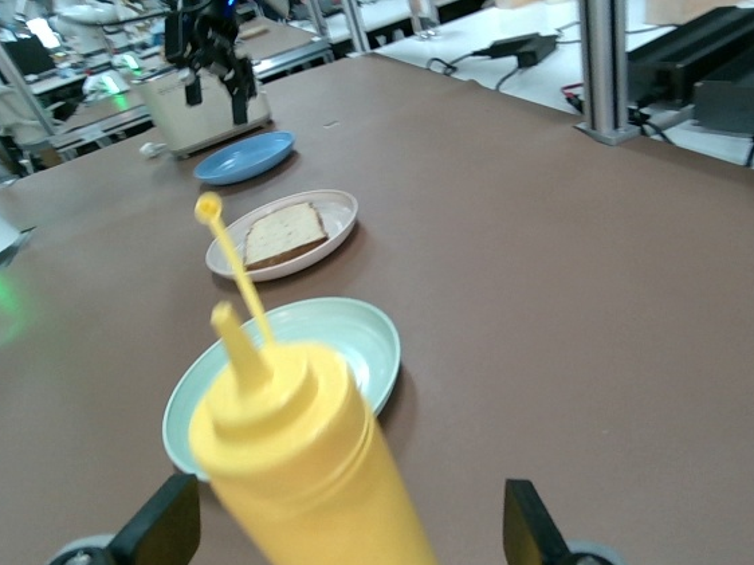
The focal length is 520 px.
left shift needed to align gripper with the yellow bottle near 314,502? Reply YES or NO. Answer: YES.
